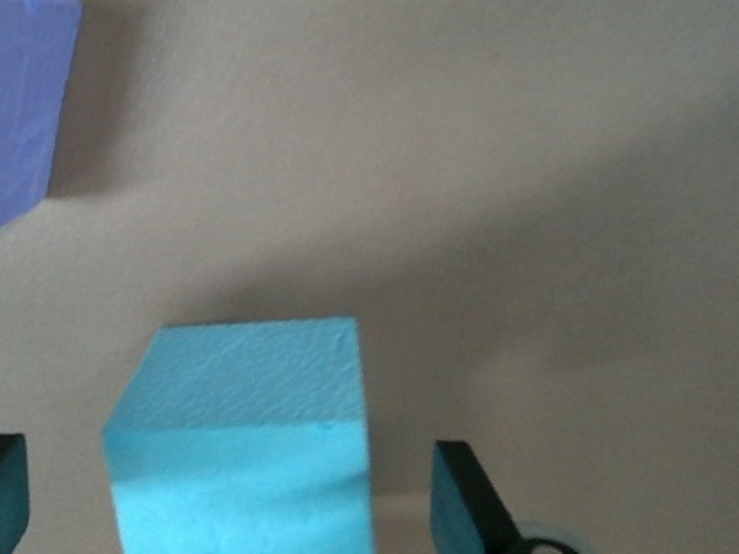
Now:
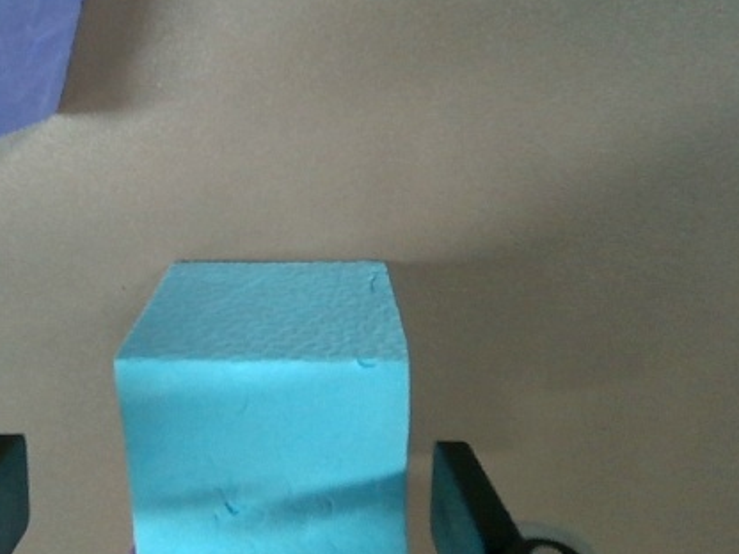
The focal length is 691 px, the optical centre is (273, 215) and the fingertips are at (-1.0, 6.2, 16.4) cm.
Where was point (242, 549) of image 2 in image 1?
out of view
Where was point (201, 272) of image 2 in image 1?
[185, 337]
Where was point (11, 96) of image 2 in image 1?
[1, 195]
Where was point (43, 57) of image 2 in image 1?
[28, 154]
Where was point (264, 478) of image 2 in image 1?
[243, 532]
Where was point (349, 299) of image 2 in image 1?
[316, 359]
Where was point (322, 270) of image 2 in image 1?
[295, 330]
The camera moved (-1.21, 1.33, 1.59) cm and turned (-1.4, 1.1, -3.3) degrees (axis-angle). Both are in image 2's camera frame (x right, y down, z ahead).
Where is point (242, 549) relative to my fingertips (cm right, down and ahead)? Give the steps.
Same point in image 1: out of view, so can't triangulate
Depth ≈ 14.5 cm
Right of the camera = (x − centre x) × depth ÷ focal length = (242 − 273) × 14.5 ÷ 691 = -0.7 cm
Down from the camera = (y − centre y) × depth ÷ focal length = (549 − 215) × 14.5 ÷ 691 = 7.0 cm
Offset = (right, down, depth) − fingertips = (-0.7, 7.0, 14.5) − (-1.0, 6.2, 16.4) = (0.3, 0.8, -1.9) cm
Between the fingers? yes
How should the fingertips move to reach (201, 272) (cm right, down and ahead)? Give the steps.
Same point in image 1: (185, 337)
Lens distortion: small
Without the rotation = (185, 337) rotated by (1.4, -1.1, 3.3) degrees = (165, 314)
Shift in y = 314 − 272 = 42 px
Pixels from centre = 314 − 215 = 99 px
Depth = (focal length × move down − pixels from centre × move ahead) ÷ shift = (691 × 1.33 − 99 × 1.59) ÷ 42 = (919.03 − 157.41) ÷ 42 = 761.62 ÷ 42 = 18.1 cm
Right of the camera = (x − centre x) × depth ÷ focal length = (201 − 273) × 18.1 ÷ 691 = -1.9 cm
Down from the camera = (y − centre y) × depth ÷ focal length = (272 − 215) × 18.1 ÷ 691 = 1.5 cm
Offset = (right, down, depth) − fingertips = (-1.9, 1.5, 18.1) − (-1.0, 6.2, 16.4) = (-0.9, -4.7, 1.7) cm
Between the fingers? no
